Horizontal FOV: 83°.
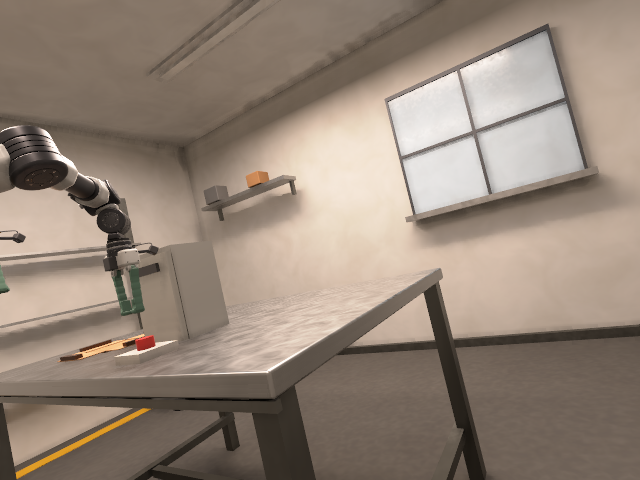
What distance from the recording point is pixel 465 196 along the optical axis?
3.13 metres

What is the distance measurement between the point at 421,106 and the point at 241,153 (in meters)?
2.25

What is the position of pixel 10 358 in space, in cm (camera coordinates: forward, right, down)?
(302.7, -258.2, 98.9)

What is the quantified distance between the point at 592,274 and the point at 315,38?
3005 mm

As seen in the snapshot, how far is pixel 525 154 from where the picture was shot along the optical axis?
287.4cm

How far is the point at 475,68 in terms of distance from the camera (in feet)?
9.88

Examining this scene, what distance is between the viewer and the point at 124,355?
3.229ft

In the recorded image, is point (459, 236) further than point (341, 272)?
No

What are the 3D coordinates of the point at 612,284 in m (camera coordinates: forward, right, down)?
(2.693, 2.171, 0.330)

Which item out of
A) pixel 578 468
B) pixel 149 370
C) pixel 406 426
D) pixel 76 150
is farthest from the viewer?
pixel 76 150

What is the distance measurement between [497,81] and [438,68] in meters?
0.53

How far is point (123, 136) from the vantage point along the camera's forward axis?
4.30m

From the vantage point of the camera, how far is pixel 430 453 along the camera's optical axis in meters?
1.79

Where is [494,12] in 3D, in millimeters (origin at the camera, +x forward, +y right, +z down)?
(2952, 1420, -1851)

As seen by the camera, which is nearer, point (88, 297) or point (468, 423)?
point (468, 423)

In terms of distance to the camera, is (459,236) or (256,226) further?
(256,226)

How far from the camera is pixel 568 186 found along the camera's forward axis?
2.79 meters

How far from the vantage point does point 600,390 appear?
2.00m

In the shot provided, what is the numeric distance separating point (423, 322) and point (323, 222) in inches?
56.98

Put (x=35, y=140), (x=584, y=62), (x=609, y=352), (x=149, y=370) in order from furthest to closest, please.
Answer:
(x=584, y=62)
(x=609, y=352)
(x=149, y=370)
(x=35, y=140)

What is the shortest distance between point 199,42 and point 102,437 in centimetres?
339.4

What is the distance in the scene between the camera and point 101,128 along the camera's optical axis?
399.0 cm

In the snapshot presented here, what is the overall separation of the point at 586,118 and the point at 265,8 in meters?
2.53
